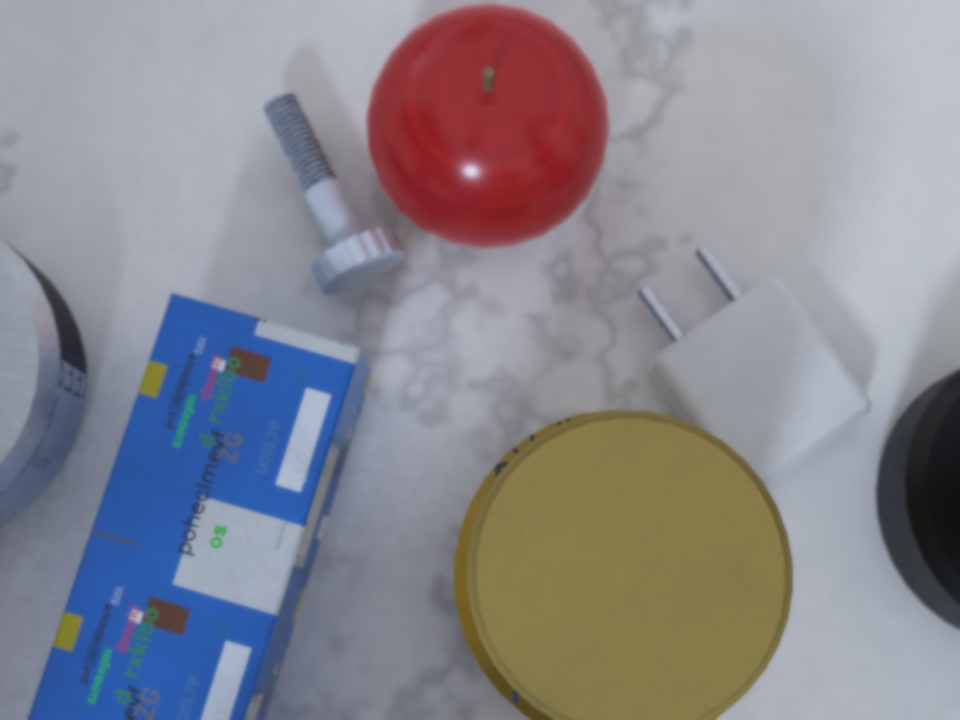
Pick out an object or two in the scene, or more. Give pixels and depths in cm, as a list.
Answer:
- bolt (330, 206): 38.8 cm

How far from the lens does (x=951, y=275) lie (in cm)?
40.2

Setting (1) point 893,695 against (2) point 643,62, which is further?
(2) point 643,62

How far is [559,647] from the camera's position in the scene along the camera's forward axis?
27.4 centimetres

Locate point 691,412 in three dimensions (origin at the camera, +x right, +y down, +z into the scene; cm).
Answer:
(5.4, 1.3, 38.1)

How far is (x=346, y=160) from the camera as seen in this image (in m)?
0.41

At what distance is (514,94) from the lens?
352mm

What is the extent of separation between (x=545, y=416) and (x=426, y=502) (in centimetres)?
3.9

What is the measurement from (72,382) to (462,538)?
0.434ft

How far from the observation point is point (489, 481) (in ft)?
0.98

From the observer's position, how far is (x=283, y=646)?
37.5cm

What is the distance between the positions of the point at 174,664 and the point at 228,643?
0.043ft

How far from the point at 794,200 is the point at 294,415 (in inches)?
5.91

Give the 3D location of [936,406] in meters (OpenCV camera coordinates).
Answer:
(0.111, 0.011, 0.363)

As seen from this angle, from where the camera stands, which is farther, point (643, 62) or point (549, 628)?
point (643, 62)

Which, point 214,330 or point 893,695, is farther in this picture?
point 893,695

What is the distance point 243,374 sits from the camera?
1.172 feet

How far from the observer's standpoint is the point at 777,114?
411 mm
